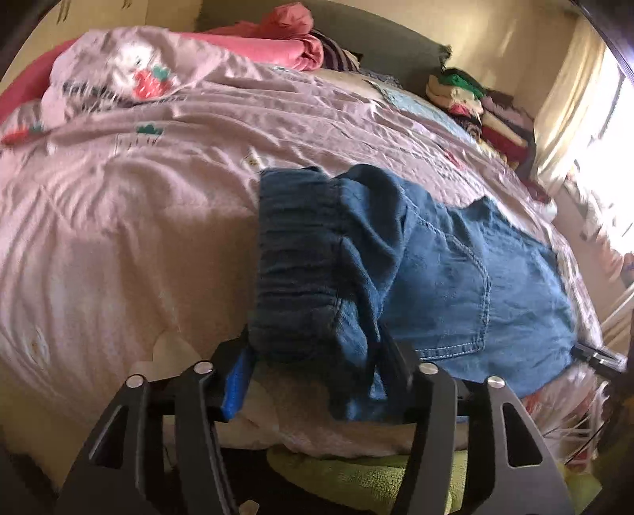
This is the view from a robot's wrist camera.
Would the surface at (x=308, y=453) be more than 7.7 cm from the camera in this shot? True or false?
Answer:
true
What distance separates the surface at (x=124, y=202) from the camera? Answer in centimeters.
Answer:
It's 13.2 cm away.
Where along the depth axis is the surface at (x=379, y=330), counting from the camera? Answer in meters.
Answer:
That's 0.098 m.
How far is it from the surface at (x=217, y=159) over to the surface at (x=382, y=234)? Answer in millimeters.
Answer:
They're about 169 mm apart.
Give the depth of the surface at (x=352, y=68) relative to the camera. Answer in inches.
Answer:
48.0 in.
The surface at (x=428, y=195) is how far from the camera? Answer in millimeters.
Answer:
182 mm, roughly.
